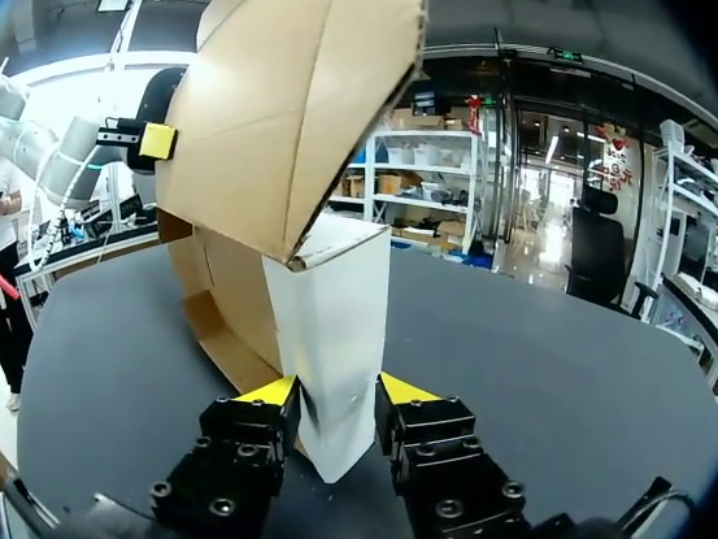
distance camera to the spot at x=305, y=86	6.4 cm
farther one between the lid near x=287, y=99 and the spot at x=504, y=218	the spot at x=504, y=218
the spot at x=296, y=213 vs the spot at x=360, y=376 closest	the spot at x=296, y=213
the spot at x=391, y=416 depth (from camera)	8.4 cm
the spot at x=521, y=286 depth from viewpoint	43.0 cm
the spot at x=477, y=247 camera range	250.6 cm
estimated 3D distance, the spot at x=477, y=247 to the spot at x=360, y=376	268.0 cm
